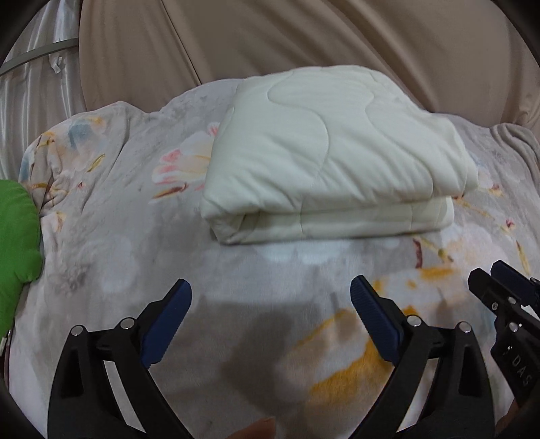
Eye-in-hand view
Operator: Tell me the distance between the camera and point (264, 103).
Robot: around 6.8 inches
Operator: distance from point (293, 81) to point (294, 109)?
Robot: around 2.4 inches
Operator: Which is closest to the camera between point (275, 65) and point (294, 109)?
Robot: point (294, 109)
